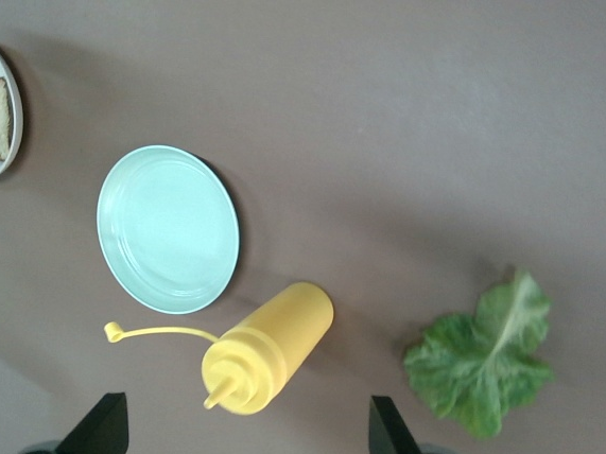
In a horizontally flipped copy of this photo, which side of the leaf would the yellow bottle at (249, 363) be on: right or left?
Right

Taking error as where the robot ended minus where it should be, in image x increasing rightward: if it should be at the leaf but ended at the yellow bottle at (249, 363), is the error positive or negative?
Negative

